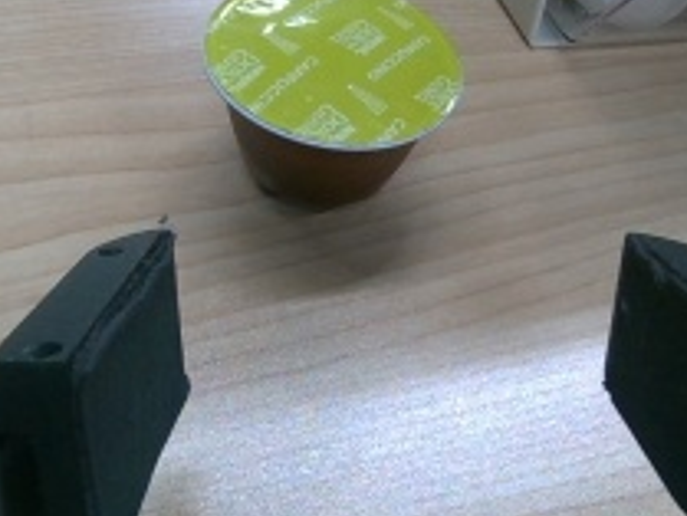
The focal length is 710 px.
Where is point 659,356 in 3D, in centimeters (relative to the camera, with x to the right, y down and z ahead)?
(4.0, 1.3, 8.9)

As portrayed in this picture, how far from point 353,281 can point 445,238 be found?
0.087ft

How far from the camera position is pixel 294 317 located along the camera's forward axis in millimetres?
150

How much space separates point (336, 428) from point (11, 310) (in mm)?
69

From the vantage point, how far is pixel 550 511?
0.133m

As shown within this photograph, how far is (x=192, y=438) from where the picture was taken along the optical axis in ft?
0.430

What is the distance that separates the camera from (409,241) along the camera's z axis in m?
0.167

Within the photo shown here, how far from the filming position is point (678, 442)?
0.086 metres

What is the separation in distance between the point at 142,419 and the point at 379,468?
6.1cm

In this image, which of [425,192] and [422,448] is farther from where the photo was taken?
[425,192]

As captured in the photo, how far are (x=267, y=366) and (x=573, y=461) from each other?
0.064 meters

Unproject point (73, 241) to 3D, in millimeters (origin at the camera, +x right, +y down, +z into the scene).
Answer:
(-58, -3, 153)

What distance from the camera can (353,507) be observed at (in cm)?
12.8

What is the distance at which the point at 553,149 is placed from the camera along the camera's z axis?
193mm

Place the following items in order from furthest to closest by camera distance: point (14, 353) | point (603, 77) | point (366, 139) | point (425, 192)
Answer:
1. point (603, 77)
2. point (425, 192)
3. point (366, 139)
4. point (14, 353)

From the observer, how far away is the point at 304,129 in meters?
0.132

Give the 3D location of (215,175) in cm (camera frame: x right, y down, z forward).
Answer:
(-3.0, -1.9, 17.0)

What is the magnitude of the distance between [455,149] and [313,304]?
0.063 metres

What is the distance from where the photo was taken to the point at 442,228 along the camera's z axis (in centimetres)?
17.1

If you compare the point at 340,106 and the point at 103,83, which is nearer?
the point at 340,106

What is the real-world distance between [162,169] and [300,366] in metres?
0.060

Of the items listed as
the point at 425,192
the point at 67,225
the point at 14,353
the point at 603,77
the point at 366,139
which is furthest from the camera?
the point at 603,77

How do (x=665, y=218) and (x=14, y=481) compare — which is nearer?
(x=14, y=481)
